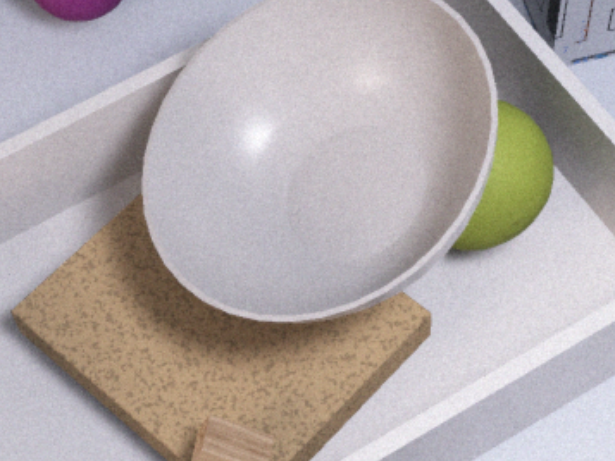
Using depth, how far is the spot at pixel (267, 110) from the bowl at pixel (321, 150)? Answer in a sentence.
Taking depth into account, the spot at pixel (267, 110) and the bowl at pixel (321, 150) are 3.6 centimetres apart.

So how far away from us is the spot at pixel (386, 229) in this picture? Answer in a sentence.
From the viewpoint of this photo, the spot at pixel (386, 229) is 76.2 centimetres away.

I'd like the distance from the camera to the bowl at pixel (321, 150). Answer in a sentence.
In this image, the depth of the bowl at pixel (321, 150) is roughly 79.8 centimetres.

